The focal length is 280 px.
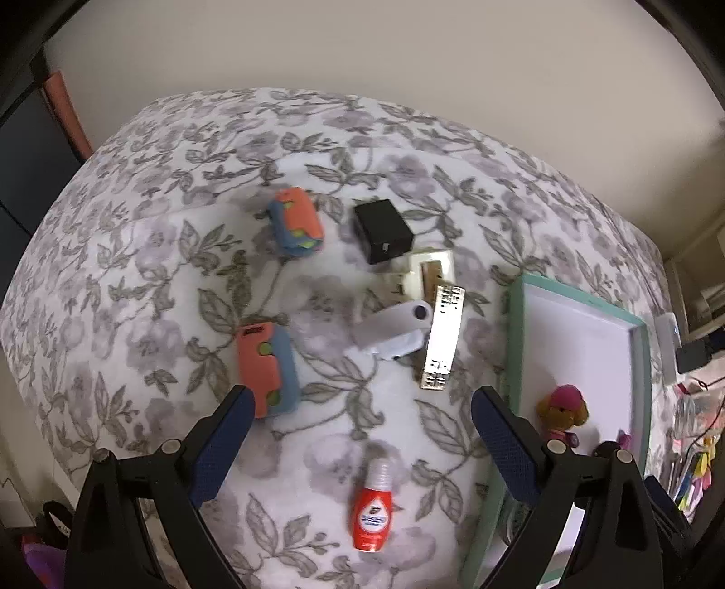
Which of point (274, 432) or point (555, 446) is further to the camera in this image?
point (274, 432)

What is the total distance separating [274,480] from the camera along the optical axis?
0.580 feet

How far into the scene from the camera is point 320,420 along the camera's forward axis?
19.8 centimetres

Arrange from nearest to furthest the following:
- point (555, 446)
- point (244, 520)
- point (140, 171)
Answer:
point (555, 446) → point (244, 520) → point (140, 171)

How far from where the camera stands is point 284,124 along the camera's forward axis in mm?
331

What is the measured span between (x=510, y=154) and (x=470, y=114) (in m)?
0.092

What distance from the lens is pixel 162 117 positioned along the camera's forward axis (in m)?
0.365

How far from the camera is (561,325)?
0.773 ft

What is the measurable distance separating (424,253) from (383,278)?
0.177 feet

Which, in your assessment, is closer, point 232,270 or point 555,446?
point 555,446

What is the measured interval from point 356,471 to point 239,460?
9.1 cm

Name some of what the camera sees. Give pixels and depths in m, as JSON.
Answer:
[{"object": "gold patterned bar", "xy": [442, 337], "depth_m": 0.195}, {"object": "small red bottle", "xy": [374, 509], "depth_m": 0.158}, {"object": "black cube", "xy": [383, 230], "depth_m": 0.229}]

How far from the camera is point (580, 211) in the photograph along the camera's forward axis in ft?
1.017

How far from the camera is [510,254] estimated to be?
26.5 cm

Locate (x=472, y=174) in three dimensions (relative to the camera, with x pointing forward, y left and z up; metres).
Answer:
(0.305, -0.142, 0.175)

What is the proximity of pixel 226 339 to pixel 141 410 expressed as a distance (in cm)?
11.3

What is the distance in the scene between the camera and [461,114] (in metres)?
0.349

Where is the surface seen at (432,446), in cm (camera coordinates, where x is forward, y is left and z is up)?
(19.4, -5.5, -10.5)
